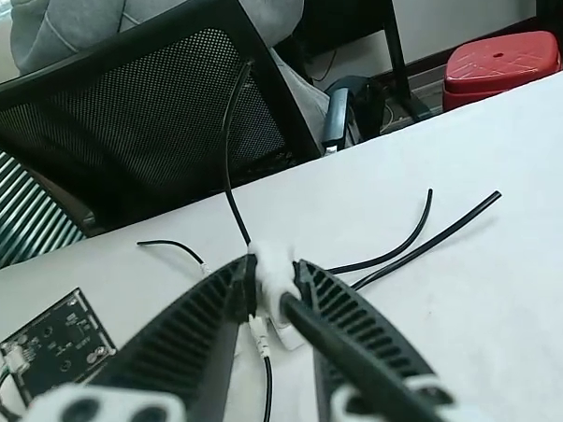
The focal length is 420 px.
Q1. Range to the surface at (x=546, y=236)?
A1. 27.8 centimetres

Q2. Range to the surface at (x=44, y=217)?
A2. 101.4 centimetres

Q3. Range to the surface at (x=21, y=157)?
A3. 63.4 centimetres

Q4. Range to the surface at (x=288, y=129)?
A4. 60.3 centimetres

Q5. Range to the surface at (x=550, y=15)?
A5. 137.6 centimetres

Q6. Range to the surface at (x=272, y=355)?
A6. 29.0 centimetres

